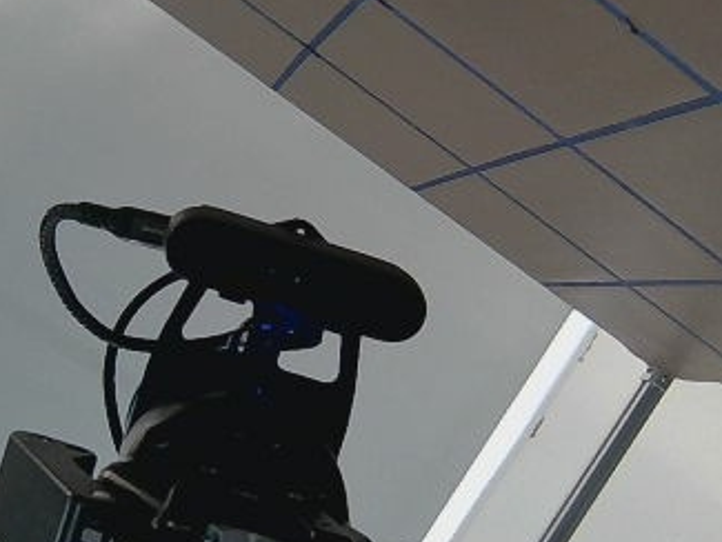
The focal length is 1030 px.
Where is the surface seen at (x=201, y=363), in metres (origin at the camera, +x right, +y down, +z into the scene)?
(-0.054, 0.031, 0.341)

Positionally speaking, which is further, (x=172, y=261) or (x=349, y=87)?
(x=349, y=87)

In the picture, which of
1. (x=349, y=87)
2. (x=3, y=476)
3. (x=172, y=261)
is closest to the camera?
(x=3, y=476)

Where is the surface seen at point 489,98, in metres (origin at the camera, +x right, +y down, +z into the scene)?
(0.123, -0.165, 1.033)

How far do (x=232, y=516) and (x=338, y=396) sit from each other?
0.308ft

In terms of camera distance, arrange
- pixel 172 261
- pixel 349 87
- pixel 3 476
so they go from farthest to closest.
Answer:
1. pixel 349 87
2. pixel 172 261
3. pixel 3 476

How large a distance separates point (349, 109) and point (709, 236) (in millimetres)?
481

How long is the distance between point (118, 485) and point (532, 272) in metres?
1.296

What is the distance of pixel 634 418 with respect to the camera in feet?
4.949

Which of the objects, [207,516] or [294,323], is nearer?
[207,516]

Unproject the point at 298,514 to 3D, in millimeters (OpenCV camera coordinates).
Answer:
(-17, 68, 282)

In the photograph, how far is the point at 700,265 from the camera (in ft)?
3.669

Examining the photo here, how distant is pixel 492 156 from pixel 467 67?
19.5 centimetres

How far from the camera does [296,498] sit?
11.74 inches

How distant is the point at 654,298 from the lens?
130.0cm

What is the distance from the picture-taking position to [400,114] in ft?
4.012

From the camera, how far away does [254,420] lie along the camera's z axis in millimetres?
315

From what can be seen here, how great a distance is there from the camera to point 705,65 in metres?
0.765

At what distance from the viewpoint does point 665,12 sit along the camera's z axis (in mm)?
736

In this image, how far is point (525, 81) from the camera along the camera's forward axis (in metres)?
0.958

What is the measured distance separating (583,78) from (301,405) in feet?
2.042

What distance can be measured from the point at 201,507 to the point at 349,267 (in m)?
0.100
